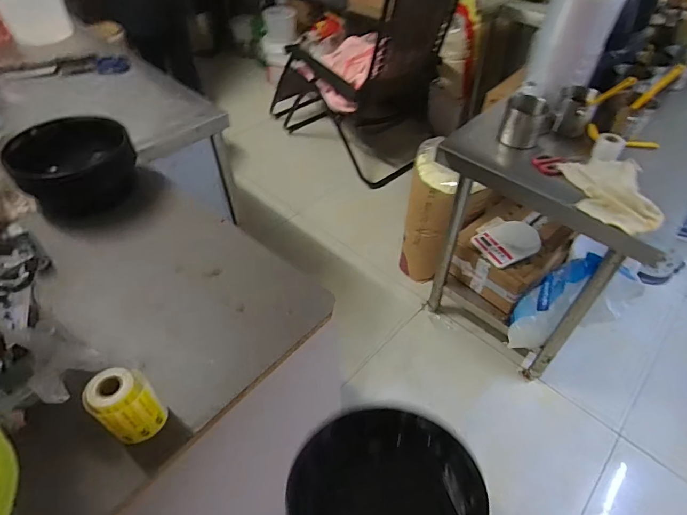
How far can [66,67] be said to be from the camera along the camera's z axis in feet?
4.637

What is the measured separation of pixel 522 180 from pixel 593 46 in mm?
420

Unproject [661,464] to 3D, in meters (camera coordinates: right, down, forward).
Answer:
(1.024, 0.667, 1.308)

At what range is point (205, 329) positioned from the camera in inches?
29.22

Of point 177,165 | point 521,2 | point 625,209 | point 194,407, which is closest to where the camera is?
point 194,407

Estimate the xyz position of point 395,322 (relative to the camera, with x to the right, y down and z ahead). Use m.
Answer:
(0.208, 0.258, 1.686)

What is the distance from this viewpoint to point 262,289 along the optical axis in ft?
2.578

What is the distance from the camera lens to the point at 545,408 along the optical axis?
1.483m

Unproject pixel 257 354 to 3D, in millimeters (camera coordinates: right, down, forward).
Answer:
(-138, 157, 704)

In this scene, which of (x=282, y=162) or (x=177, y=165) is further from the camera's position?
(x=282, y=162)

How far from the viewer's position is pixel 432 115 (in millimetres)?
2458

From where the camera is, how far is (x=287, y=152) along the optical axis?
2.571 meters

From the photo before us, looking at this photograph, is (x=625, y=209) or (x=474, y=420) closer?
(x=625, y=209)

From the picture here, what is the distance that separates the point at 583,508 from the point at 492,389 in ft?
1.491

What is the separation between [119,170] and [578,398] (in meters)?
1.543

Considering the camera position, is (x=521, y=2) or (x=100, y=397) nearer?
(x=100, y=397)

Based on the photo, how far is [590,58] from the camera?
112.5 centimetres

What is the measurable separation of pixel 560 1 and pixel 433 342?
1.195 metres

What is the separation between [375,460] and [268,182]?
2326mm

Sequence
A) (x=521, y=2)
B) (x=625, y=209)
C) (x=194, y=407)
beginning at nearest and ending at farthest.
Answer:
(x=194, y=407) < (x=625, y=209) < (x=521, y=2)

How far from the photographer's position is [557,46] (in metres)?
1.141

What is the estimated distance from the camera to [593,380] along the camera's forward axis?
1.433 meters

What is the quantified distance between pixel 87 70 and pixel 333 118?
1099 mm
